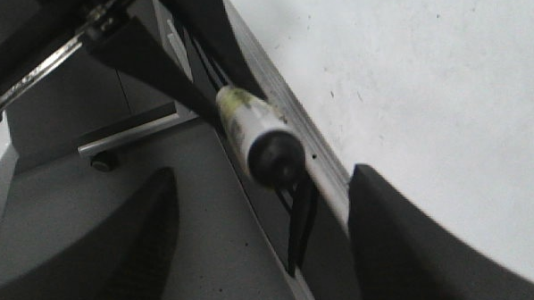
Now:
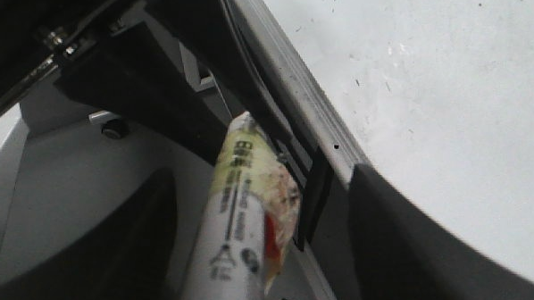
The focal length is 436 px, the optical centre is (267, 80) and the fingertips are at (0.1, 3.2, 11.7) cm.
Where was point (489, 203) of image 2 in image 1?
[455, 200]
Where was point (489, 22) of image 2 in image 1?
[447, 32]
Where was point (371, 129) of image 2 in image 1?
[346, 138]
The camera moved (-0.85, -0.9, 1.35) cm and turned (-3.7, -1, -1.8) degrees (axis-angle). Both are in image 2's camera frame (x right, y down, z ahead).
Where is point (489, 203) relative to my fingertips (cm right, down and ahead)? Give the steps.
Same point in image 1: (455, 200)
Lens distortion: small
With the camera's turn undone = (455, 200) rotated by (3.7, 1, 1.8) degrees = (458, 177)
Disparity in x = 458 − 489 = -31 px
Pixels from centre = 458 − 267 = 191 px
Depth = (focal length × move right − pixels from centre × move ahead) ÷ disparity = (436 × (-0.85) − 191 × 1.35) ÷ (-31) = (-370.6 − 257.85) ÷ (-31) = -628.45 ÷ (-31) = 20.3 cm
Right of the camera = (x − centre x) × depth ÷ focal length = (489 − 267) × 20.3 ÷ 436 = 10.3 cm
Down from the camera = (y − centre y) × depth ÷ focal length = (203 − 80) × 20.3 ÷ 436 = 5.7 cm
Offset = (right, down, depth) − fingertips = (10.3, 5.7, 20.3) − (0.1, 3.2, 11.7) = (10.2, 2.5, 8.6) cm
If I closed now, would that point be between the fingertips? no
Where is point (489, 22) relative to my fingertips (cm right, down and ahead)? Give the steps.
Same point in image 1: (447, 32)
Lens distortion: small
With the camera's turn undone = (447, 32) rotated by (3.7, 1, 1.8) degrees = (460, 9)
Disparity in x = 460 − 489 = -29 px
Pixels from centre = 460 − 267 = 193 px
Depth = (focal length × move right − pixels from centre × move ahead) ÷ disparity = (436 × (-0.85) − 193 × 1.35) ÷ (-29) = (-370.6 − 260.55) ÷ (-29) = -631.15 ÷ (-29) = 21.8 cm
Right of the camera = (x − centre x) × depth ÷ focal length = (489 − 267) × 21.8 ÷ 436 = 11.1 cm
Down from the camera = (y − centre y) × depth ÷ focal length = (22 − 80) × 21.8 ÷ 436 = -2.9 cm
Offset = (right, down, depth) − fingertips = (11.1, -2.9, 21.8) − (0.1, 3.2, 11.7) = (11.0, -6.1, 10.1) cm
If I closed now, would that point be between the fingertips? no
